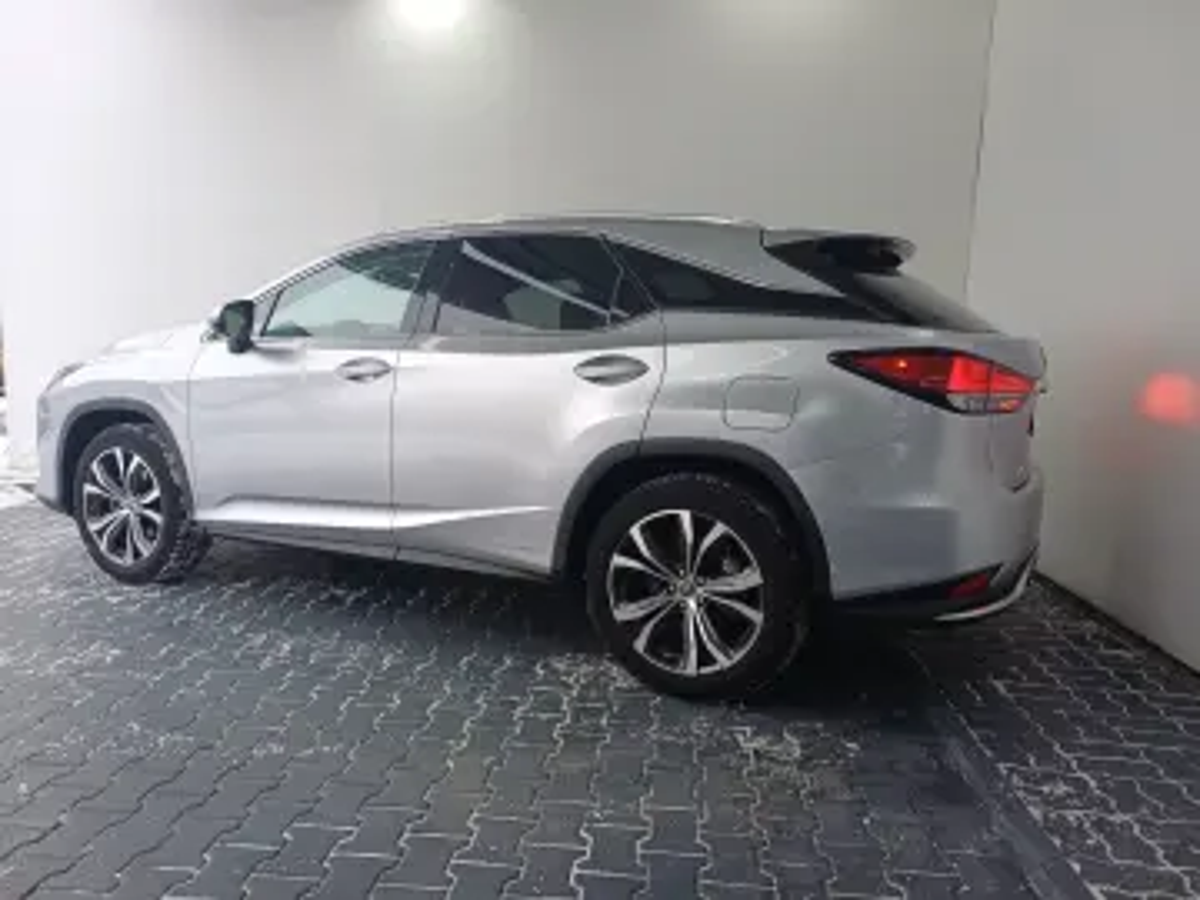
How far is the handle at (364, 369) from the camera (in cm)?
344.4
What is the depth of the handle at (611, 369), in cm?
297.9
